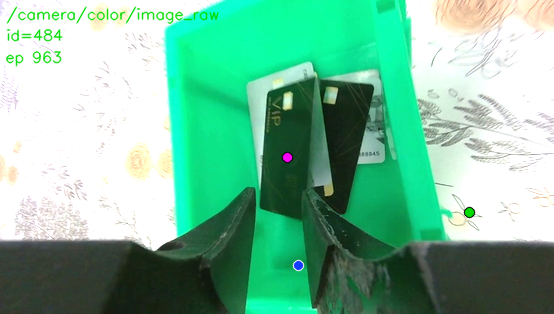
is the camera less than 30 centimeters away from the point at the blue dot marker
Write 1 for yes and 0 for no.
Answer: 1
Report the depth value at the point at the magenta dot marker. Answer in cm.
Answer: Approximately 19 centimeters.
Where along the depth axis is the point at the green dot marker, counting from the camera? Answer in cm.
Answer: Approximately 16 centimeters.
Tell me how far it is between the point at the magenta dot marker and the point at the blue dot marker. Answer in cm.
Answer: Approximately 8 centimeters.
